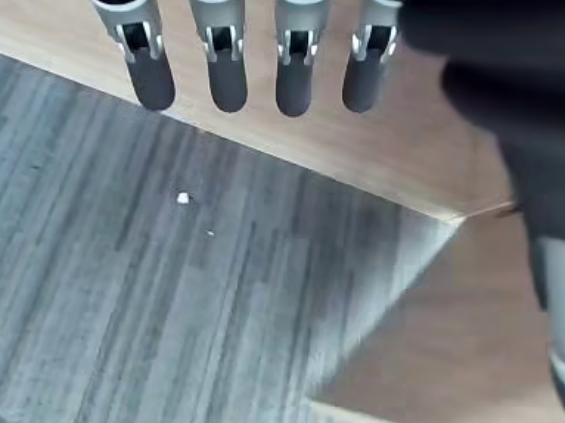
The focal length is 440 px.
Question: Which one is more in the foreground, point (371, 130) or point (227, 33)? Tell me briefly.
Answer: Comparing point (371, 130) with point (227, 33), the nearer to the camera is point (227, 33).

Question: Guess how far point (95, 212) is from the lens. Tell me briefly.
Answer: Point (95, 212) lies at roughly 0.603 m from the camera.

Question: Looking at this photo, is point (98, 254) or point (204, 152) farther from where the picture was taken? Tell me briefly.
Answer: Seen from the camera, of point (98, 254) and point (204, 152) the further one is point (204, 152).

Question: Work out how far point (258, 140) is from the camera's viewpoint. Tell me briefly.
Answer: Relative to the camera, point (258, 140) sits at a depth of 0.698 m.

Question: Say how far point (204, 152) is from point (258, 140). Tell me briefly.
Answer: The vector from point (204, 152) to point (258, 140) has a length of 0.087 m.

